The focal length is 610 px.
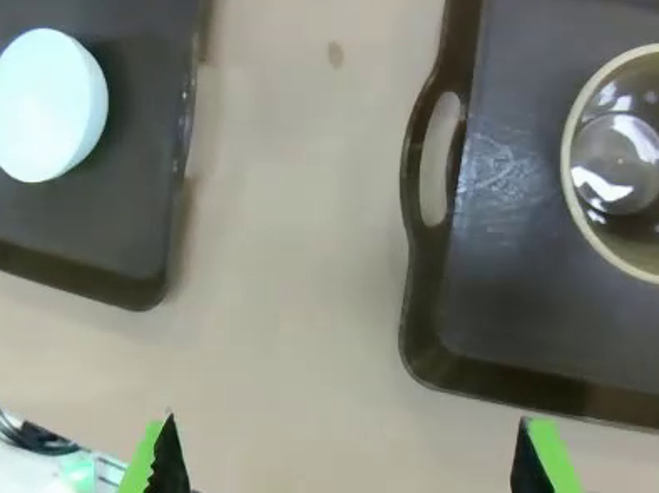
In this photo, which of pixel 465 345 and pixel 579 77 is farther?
pixel 465 345

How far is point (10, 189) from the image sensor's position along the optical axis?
1.611 ft

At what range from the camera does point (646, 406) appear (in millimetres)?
346

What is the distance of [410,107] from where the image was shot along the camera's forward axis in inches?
15.01

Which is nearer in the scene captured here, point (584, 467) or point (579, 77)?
point (579, 77)

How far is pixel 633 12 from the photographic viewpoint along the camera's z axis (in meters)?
0.325

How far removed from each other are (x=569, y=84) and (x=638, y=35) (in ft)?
0.183

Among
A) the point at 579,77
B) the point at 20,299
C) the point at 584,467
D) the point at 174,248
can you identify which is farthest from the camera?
the point at 20,299

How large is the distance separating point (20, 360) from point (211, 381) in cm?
21.6

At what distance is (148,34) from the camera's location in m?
0.429

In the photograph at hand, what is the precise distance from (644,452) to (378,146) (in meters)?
0.278

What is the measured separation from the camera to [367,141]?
0.394 metres

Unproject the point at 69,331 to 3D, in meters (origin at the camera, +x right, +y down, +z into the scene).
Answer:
(-0.229, 0.074, 0.500)

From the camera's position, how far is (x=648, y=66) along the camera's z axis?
0.665 ft

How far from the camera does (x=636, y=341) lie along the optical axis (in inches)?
13.89

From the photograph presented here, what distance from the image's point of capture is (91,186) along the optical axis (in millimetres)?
462

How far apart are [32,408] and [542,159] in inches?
19.81

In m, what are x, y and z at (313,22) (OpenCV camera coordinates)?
(-0.011, -0.151, 0.392)

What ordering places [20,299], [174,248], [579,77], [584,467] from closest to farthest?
1. [579,77]
2. [584,467]
3. [174,248]
4. [20,299]

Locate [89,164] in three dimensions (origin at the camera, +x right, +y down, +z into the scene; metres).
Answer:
(-0.192, -0.067, 0.460)

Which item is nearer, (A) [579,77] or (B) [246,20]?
(A) [579,77]

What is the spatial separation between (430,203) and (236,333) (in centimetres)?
17.3

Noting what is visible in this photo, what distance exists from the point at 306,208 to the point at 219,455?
21.5 centimetres
